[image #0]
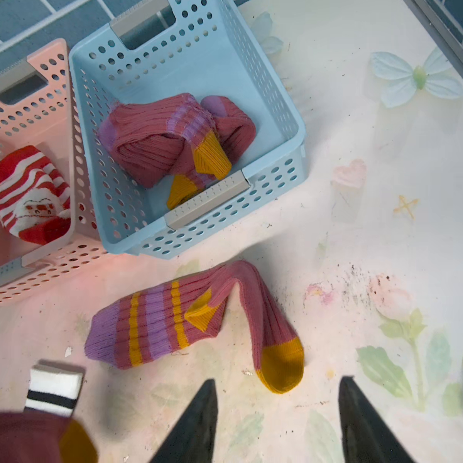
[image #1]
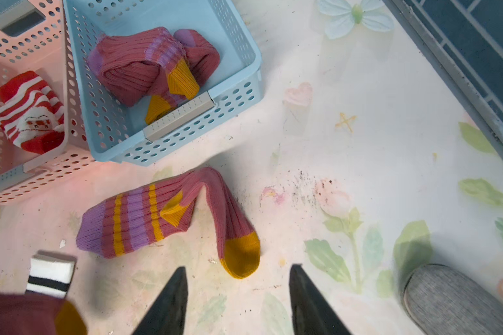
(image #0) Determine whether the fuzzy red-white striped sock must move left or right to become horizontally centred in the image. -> Right.
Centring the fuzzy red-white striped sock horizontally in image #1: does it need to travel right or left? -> Right.
